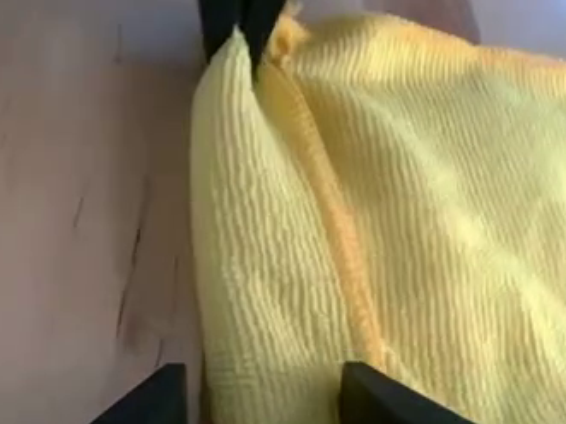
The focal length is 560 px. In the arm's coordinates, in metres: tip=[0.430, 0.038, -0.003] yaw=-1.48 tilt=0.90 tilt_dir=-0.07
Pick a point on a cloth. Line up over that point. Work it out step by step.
Cloth: pixel (476, 204)
Where the gripper would land: (270, 387)
Offset right in the image: about 0.060 m
Offset up in the image: about 0.056 m
Image right, in the arm's axes = (cos(yaw), sin(yaw)) = (cos(-1.48), sin(-1.48)) = (0.091, -0.996)
Image up, in the arm's axes = (-sin(yaw), cos(yaw)) = (0.996, 0.091)
Move = offset right * image right + offset up * image up = 0.060 * (0.091, -0.996) + 0.056 * (0.996, 0.091) = (0.061, -0.055) m
Target = tip + move = (0.430, 0.038) + (0.061, -0.055) = (0.491, -0.017) m
Distance to move = sqrt(0.061^2 + (-0.055)^2) = 0.082 m
Lined up to begin with (within 0.02 m)? 0.082 >= 0.02, so no
